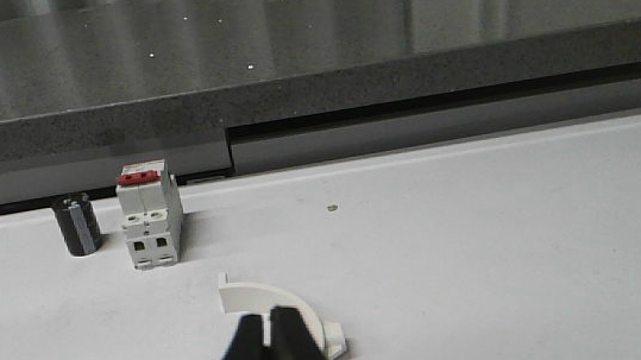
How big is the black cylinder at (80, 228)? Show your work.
True size ≈ 5.2 cm
Endpoints: (67, 195), (90, 253)
Apparent size = √((90 - 67)² + (253 - 195)²) = 62 px
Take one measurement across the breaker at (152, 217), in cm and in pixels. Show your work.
True size ≈ 8.2 cm
Endpoints: (143, 162), (160, 264)
Apparent size = √((160 - 143)² + (264 - 162)²) = 103 px
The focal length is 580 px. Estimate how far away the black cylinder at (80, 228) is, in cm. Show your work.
Depth = focal length × true size / apparent size = 580 × 5.2 / 62 = 48.6 cm
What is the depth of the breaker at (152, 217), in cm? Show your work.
Depth = focal length × true size / apparent size = 580 × 8.2 / 103 = 46.2 cm
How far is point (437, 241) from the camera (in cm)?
43.7
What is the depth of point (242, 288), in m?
0.392
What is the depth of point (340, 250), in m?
0.447
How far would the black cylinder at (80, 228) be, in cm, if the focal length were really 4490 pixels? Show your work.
Depth = focal length × true size / apparent size = 4490 × 5.2 / 62 = 376.6 cm
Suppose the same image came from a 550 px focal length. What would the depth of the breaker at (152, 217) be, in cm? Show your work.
Depth = focal length × true size / apparent size = 550 × 8.2 / 103 = 43.8 cm
